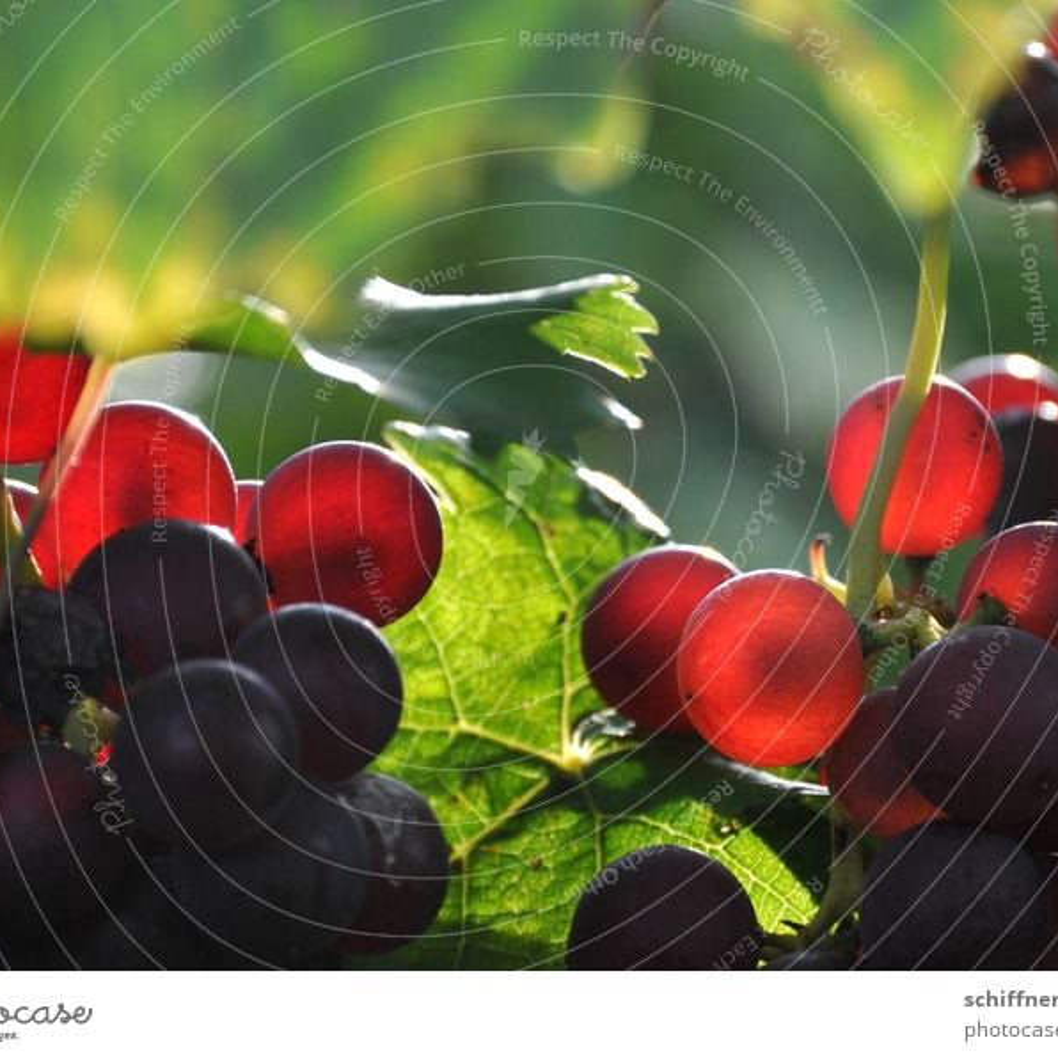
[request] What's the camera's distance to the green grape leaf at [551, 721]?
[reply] about 0.266 meters
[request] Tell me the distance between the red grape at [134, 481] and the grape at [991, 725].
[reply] about 0.073 meters
